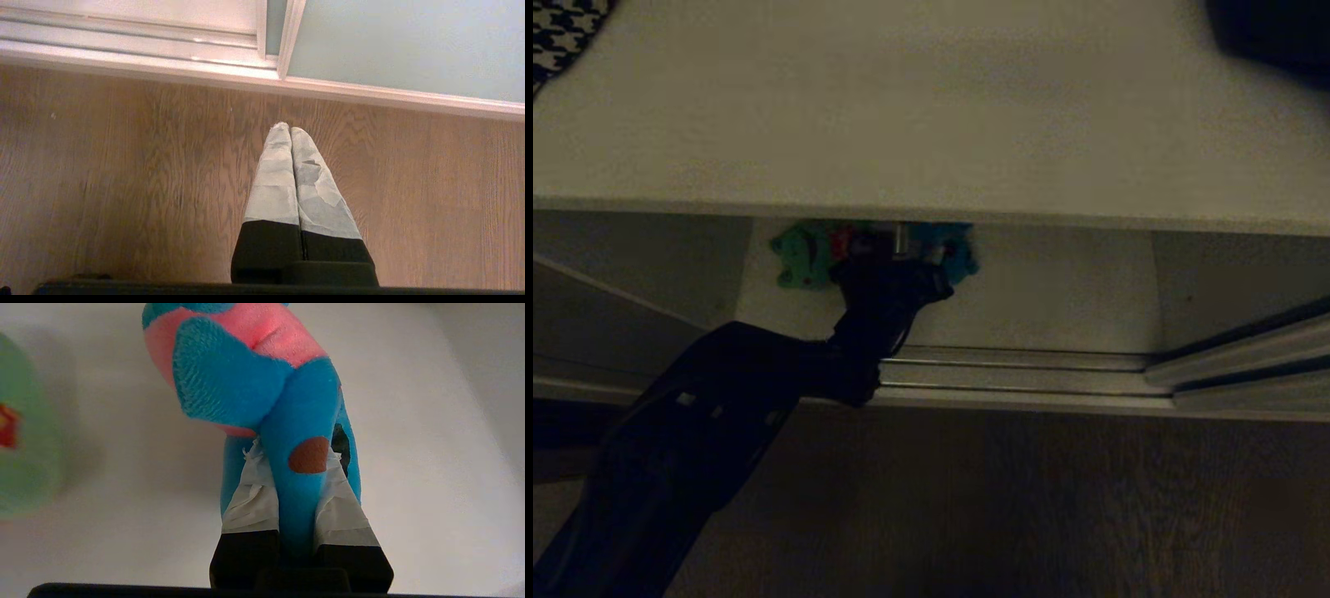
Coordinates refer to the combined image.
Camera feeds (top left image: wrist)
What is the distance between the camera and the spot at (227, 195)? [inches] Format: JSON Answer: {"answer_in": 24.2}
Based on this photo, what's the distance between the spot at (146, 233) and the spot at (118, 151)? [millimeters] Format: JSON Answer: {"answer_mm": 200}
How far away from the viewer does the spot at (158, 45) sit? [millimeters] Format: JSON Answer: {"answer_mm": 561}
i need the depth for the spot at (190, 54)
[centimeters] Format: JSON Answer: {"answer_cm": 56.2}
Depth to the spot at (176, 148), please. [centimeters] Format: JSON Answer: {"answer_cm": 61.7}
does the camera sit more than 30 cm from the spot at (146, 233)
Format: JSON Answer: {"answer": true}
